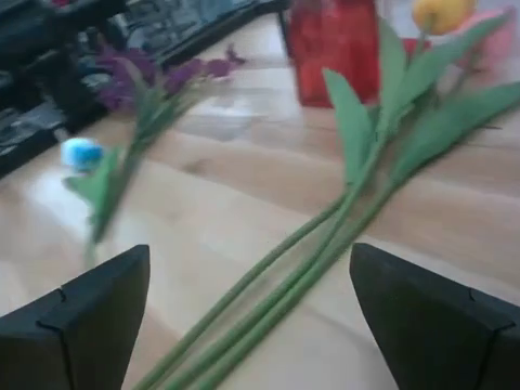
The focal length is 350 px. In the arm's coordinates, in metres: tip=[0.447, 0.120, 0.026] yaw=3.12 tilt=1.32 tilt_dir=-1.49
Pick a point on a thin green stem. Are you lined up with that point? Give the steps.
Thin green stem: pixel (167, 364)
Going straight down, the gripper lands at: (287, 335)
Gap right in the image: about -0.051 m
Gap up in the image: about -0.002 m
Image right, in the arm's axes = (cos(yaw), sin(yaw)) = (cos(3.12), sin(3.12)) = (-1.000, 0.022)
Image up, in the arm's axes = (-sin(yaw), cos(yaw)) = (-0.022, -1.000)
Move = gap right * image right + gap up * image up = -0.051 * (-1.000, 0.022) + (-0.002) * (-0.022, -1.000) = (0.051, 0.001) m
Goal = tip + move = (0.447, 0.120) + (0.051, 0.001) = (0.498, 0.121) m
Length of the move = sqrt(0.051^2 + 0.001^2) = 0.051 m
Lined up (within 0.02 m)? 0.051 >= 0.02, so no
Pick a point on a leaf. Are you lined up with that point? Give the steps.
Leaf: pixel (354, 128)
Going straight down, the gripper lands at: (287, 335)
Gap right in the image: about 0.059 m
Gap up in the image: about 0.103 m
Image right, in the arm's axes = (cos(yaw), sin(yaw)) = (cos(3.12), sin(3.12)) = (-1.000, 0.022)
Image up, in the arm's axes = (-sin(yaw), cos(yaw)) = (-0.022, -1.000)
Move = gap right * image right + gap up * image up = 0.059 * (-1.000, 0.022) + 0.103 * (-0.022, -1.000) = (-0.061, -0.102) m
Goal = tip + move = (0.447, 0.120) + (-0.061, -0.102) = (0.386, 0.018) m
Length of the move = sqrt((-0.061)^2 + (-0.102)^2) = 0.119 m
Lined up (within 0.02 m)? 0.119 >= 0.02, so no
